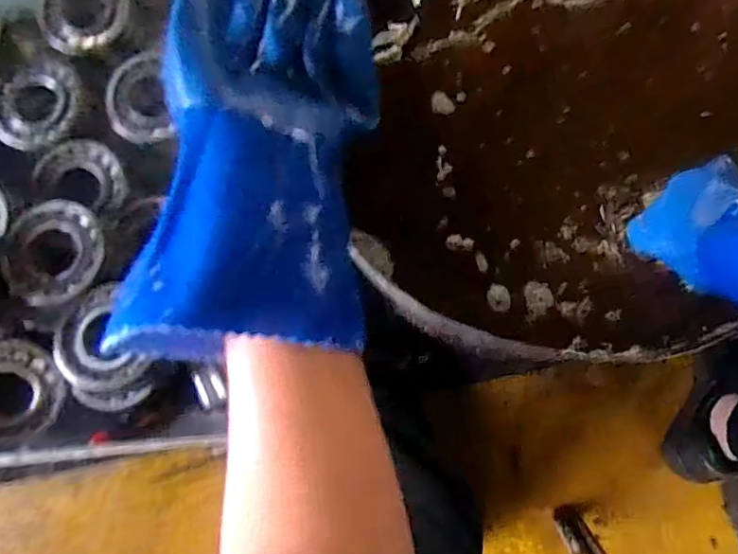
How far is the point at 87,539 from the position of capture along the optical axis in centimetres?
75.5

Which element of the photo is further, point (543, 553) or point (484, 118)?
point (543, 553)

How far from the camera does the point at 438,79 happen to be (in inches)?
20.68

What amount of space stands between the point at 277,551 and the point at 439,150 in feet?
1.240

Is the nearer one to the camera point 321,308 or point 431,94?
point 321,308

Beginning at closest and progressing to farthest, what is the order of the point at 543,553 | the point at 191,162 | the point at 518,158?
the point at 191,162 → the point at 518,158 → the point at 543,553

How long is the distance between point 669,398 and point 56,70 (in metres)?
0.921

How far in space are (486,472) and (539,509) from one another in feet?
0.296

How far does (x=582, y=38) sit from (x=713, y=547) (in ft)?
2.216

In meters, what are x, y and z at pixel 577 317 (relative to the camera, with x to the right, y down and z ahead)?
(0.185, 0.036, 0.469)

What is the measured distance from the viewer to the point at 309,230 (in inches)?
10.88

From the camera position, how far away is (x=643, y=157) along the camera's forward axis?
0.512m

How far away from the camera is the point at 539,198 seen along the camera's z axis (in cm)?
50.7

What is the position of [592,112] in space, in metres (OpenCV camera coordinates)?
(0.222, -0.163, 0.522)

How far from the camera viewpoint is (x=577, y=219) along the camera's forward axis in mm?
499

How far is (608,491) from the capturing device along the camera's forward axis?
2.442 ft

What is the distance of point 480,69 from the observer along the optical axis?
0.524 metres

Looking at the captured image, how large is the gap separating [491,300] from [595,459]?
1.396 ft

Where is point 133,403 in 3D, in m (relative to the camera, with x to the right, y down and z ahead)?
(-0.269, 0.148, 0.679)

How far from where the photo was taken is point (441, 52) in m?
0.526

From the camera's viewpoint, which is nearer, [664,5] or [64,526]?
[664,5]

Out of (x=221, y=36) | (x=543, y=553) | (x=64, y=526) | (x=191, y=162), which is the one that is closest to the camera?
(x=191, y=162)

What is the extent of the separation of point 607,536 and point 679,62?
0.608 metres
